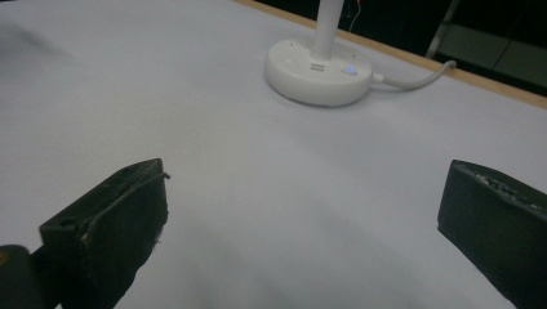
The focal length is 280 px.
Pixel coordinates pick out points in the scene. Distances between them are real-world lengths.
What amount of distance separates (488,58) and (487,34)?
0.387ft

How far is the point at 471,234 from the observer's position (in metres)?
0.076

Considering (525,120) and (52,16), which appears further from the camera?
(52,16)

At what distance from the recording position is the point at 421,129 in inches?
10.77

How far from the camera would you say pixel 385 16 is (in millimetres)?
1565

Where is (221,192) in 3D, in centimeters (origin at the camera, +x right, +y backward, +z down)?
(-3.6, -19.6, 2.6)

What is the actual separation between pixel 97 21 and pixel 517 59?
172.7cm

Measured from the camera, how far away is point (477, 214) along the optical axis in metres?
0.074

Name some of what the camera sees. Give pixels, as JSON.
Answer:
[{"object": "white cable", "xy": [417, 84]}]

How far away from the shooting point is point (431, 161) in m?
0.240

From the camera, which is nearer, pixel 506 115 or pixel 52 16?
pixel 506 115

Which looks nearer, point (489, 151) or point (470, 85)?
point (489, 151)

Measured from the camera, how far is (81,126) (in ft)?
0.761

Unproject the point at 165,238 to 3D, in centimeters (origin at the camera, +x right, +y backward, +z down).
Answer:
(-6.4, -16.6, 5.0)

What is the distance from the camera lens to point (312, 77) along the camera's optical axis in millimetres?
267

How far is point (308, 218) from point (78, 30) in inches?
15.53

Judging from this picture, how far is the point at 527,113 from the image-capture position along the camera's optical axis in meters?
0.316

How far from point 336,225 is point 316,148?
0.248ft
